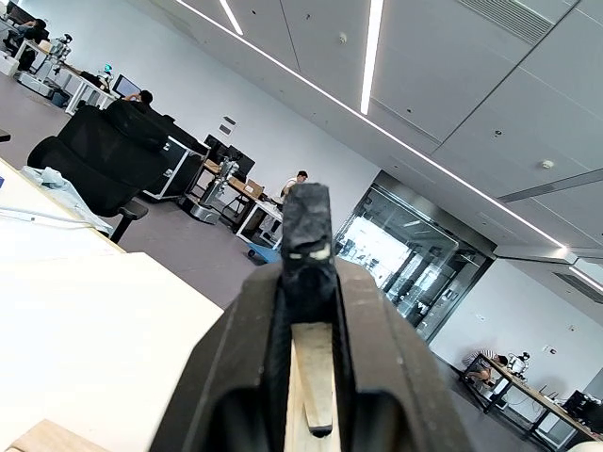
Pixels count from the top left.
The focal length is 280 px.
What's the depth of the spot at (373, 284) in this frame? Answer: 7.5 cm
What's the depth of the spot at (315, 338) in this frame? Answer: 8.1 cm
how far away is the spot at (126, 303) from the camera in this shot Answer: 52.1 cm
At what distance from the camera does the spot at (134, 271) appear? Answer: 62.5 cm
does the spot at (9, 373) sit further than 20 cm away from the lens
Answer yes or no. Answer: Yes
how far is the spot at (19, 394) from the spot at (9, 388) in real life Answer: 1.1 cm
